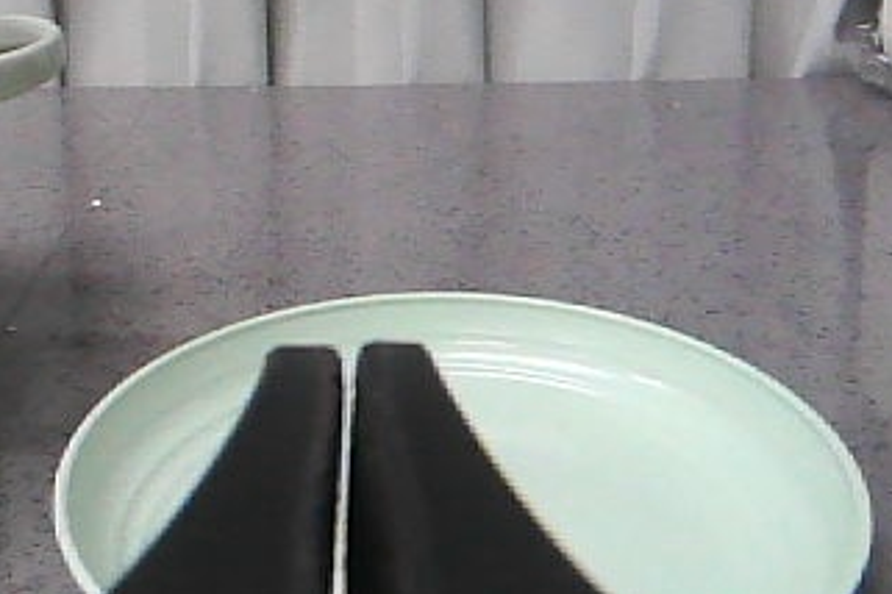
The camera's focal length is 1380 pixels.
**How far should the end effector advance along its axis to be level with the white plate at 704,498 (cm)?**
Approximately 19.6 centimeters.

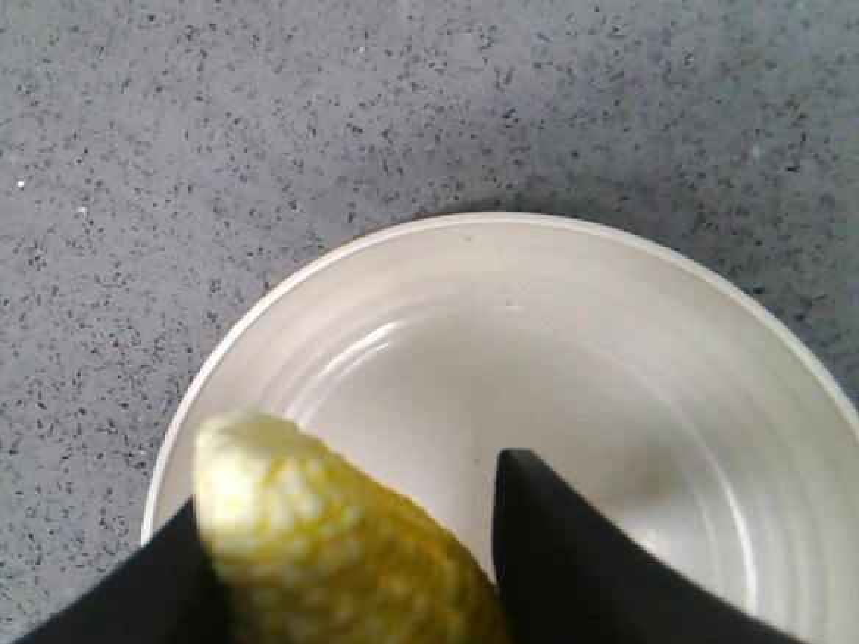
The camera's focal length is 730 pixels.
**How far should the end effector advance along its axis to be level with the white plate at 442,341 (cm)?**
Approximately 9.9 centimeters.

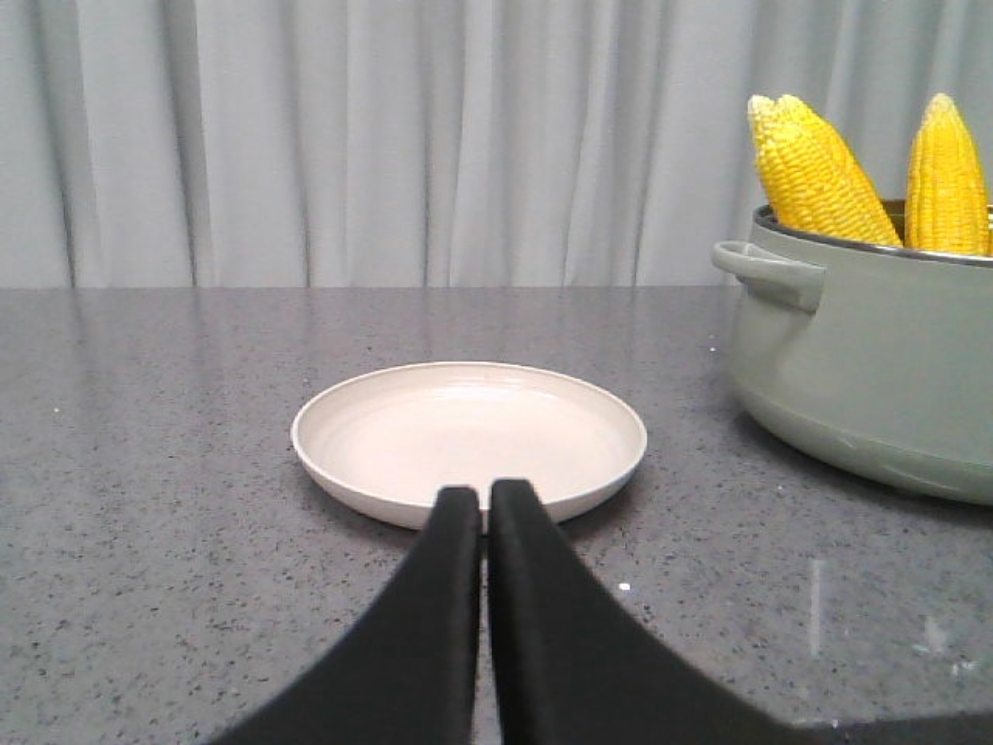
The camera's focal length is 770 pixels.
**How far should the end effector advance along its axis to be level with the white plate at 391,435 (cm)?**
Approximately 31.0 centimeters.

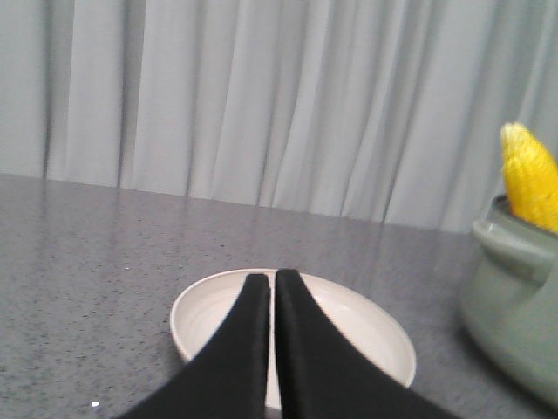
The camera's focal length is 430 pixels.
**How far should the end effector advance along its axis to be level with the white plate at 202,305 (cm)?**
Approximately 22.2 centimeters.

